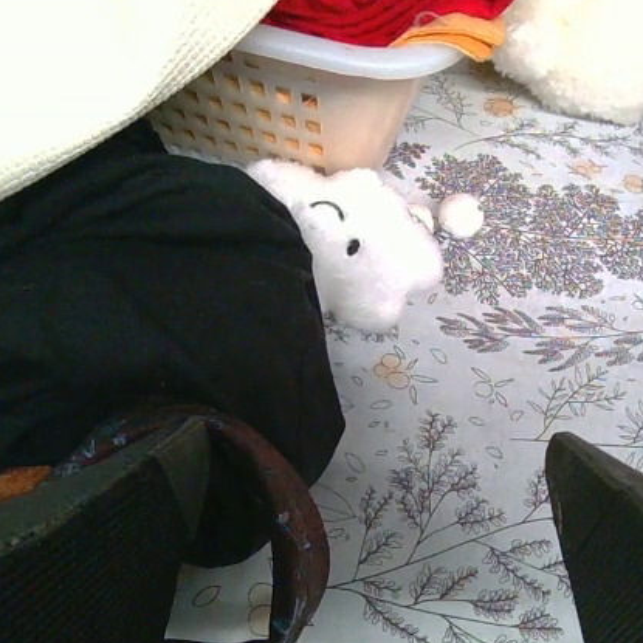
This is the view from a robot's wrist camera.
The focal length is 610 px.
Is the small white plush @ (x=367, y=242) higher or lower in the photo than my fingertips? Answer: Higher
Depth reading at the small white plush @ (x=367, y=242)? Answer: 254mm
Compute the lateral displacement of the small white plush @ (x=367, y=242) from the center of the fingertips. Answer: Left: 6mm
